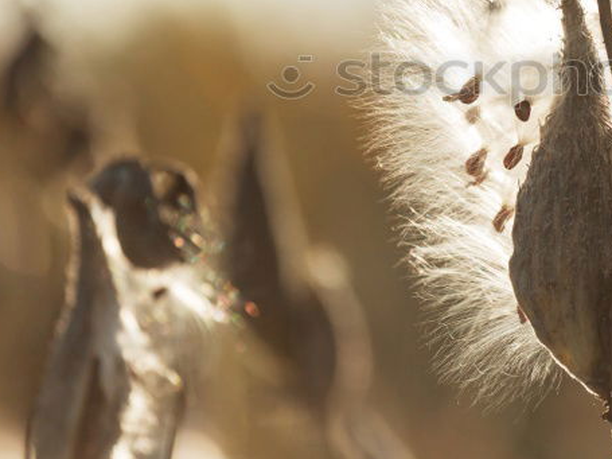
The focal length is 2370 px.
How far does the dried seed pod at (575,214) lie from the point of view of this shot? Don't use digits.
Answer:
fifty-five centimetres
